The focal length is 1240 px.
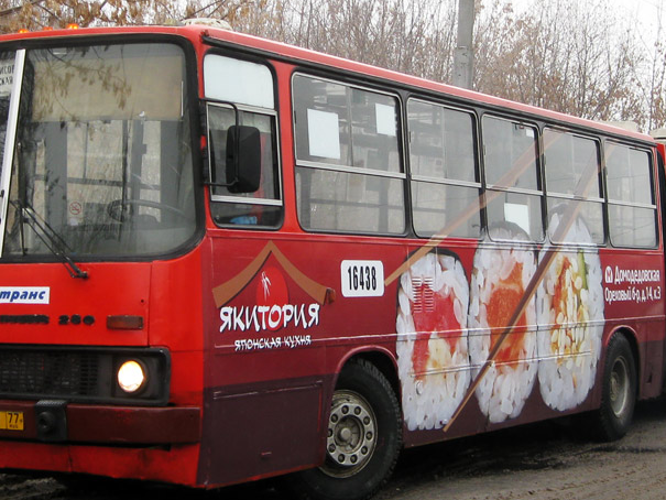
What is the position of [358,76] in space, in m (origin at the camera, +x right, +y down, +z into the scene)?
(0.17, -1.17, 8.32)

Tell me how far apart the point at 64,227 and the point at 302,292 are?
1.52 meters

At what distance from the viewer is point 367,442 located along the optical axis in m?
8.13

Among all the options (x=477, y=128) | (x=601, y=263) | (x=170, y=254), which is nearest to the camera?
(x=170, y=254)

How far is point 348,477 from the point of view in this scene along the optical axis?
800cm

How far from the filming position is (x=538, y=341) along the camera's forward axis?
10373 millimetres

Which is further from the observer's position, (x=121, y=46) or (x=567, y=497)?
(x=567, y=497)

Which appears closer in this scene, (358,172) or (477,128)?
(358,172)

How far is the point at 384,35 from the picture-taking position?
89.4 ft

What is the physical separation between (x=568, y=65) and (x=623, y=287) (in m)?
19.2

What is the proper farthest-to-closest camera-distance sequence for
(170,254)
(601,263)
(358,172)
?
1. (601,263)
2. (358,172)
3. (170,254)

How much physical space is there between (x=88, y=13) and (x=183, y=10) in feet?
8.59

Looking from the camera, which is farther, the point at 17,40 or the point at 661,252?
the point at 661,252

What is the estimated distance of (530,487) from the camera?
8.94m

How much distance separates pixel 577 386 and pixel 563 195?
5.52 ft

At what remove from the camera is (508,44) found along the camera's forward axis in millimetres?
30718

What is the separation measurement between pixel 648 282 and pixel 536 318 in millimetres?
2583

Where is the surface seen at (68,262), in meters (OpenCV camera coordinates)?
(-1.43, 0.07, 6.72)

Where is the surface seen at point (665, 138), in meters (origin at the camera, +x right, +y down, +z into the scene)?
(3.58, -1.20, 13.31)

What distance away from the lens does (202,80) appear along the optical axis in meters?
6.85

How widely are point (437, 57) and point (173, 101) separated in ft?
69.6

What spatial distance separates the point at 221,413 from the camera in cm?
680

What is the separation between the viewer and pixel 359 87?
8.34 meters
